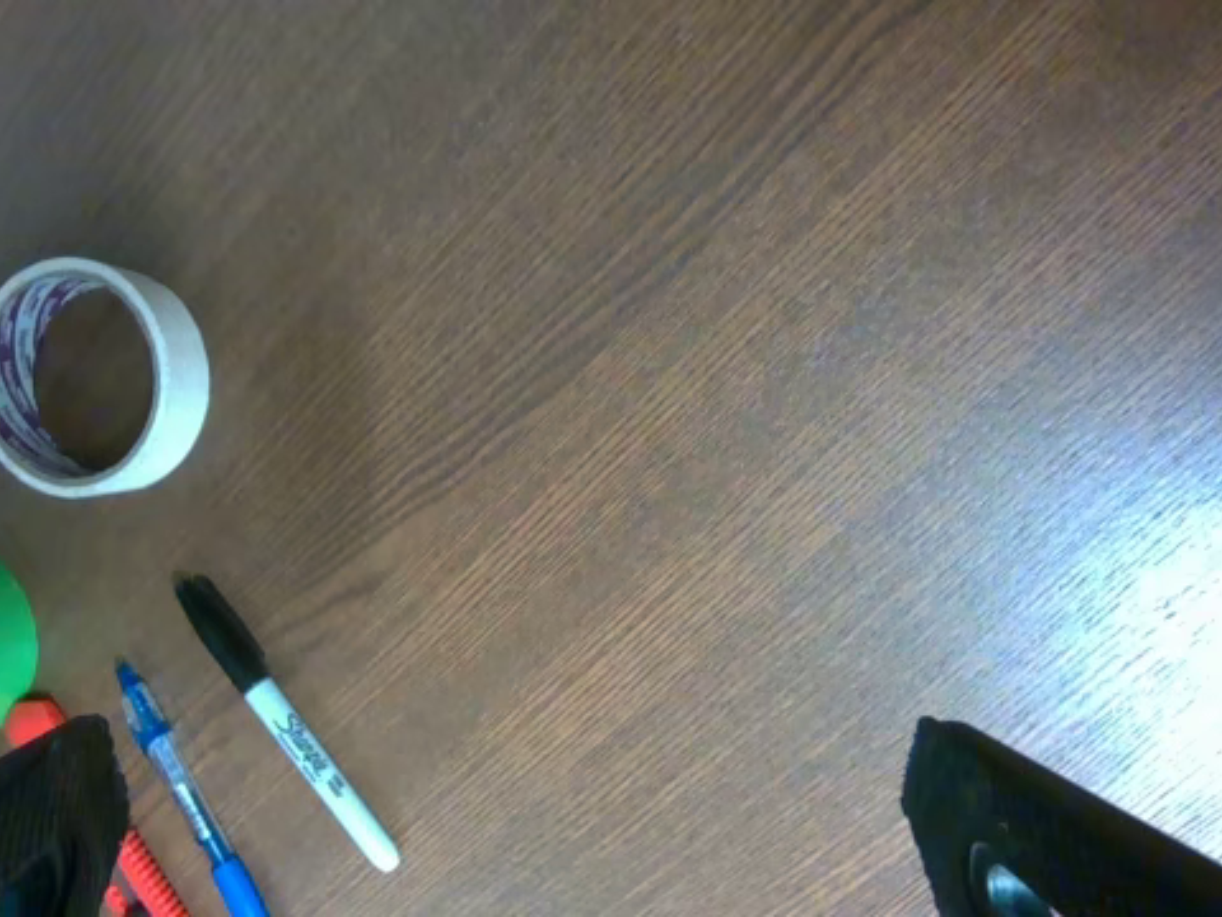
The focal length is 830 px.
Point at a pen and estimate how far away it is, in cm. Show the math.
Location: (227, 638)
Endpoints: (180, 577), (396, 864)
Apparent size = √((396 − 180)² + (864 − 577)²) = 359 px
Actual size ≈ 13.9 cm
Depth = focal length × actual size / apparent size = 830 × 13.9 / 359 = 32.1 cm
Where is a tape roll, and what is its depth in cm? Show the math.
Location: (29, 301)
Endpoints: (89, 261), (89, 495)
Apparent size = 495 − 261 = 234 px
Actual size ≈ 8.7 cm
Depth = focal length × actual size / apparent size = 830 × 8.7 / 234 = 30.9 cm
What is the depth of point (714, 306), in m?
0.281
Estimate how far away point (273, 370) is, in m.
0.319
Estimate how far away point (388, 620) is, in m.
0.313
